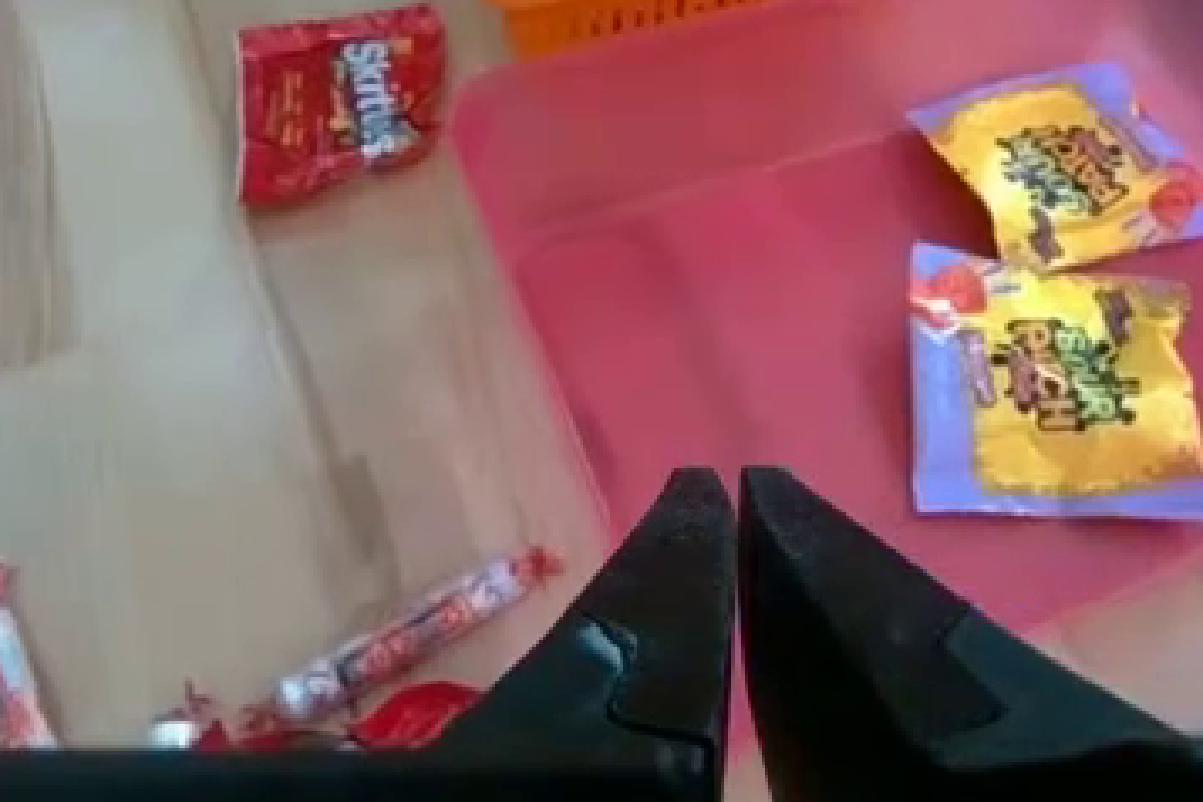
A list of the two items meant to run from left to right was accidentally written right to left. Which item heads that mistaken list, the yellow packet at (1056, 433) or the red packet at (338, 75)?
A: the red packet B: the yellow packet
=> B
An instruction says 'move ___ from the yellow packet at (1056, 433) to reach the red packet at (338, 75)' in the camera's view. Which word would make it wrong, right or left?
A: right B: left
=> A
